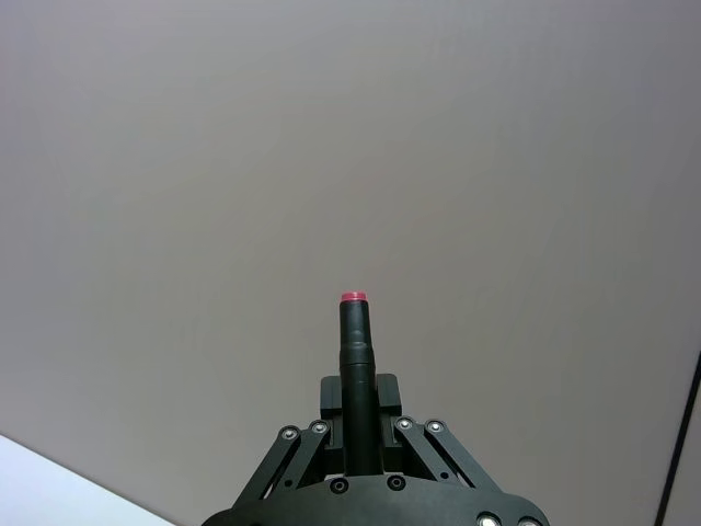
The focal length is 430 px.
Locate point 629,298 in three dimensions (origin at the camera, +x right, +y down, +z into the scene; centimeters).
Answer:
(17.6, 2.2, 26.7)

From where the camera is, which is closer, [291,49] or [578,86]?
[578,86]

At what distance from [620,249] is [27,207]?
553 mm

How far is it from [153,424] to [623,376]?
38.9cm

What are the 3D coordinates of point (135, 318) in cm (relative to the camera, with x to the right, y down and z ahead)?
(-20.4, 5.3, 41.2)

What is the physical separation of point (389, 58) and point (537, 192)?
147 mm

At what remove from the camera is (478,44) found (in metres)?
0.30

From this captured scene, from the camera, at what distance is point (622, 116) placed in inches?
10.56

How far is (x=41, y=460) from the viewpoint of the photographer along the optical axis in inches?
16.88

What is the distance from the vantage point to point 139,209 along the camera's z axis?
0.41m

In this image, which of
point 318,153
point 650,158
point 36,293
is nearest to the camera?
point 650,158

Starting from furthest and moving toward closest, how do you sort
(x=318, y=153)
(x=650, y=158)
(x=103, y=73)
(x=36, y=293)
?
1. (x=36, y=293)
2. (x=103, y=73)
3. (x=318, y=153)
4. (x=650, y=158)

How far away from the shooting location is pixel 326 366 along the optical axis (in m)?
0.34

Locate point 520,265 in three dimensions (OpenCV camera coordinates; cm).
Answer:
(11.7, 0.2, 29.0)

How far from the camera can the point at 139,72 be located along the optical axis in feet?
1.33

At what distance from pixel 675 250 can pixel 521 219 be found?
0.09 m

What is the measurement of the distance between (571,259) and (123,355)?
40.1cm

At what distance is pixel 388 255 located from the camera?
32.4cm

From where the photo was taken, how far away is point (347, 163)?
0.34m

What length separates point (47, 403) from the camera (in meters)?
0.45

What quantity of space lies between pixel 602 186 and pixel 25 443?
59.6 cm

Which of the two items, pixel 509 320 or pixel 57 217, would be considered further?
pixel 57 217

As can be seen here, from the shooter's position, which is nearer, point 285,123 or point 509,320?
point 509,320
